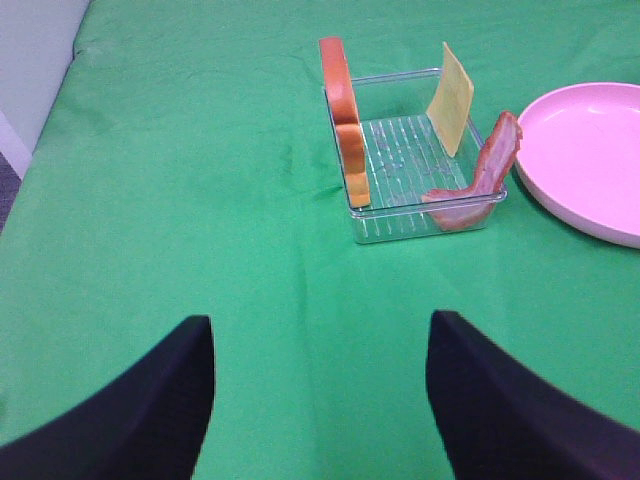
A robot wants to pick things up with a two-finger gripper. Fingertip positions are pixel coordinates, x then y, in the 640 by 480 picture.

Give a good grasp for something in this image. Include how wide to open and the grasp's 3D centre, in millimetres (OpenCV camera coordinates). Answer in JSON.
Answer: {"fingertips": [[421, 139], [527, 147]], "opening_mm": 88, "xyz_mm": [133, -64, 426]}

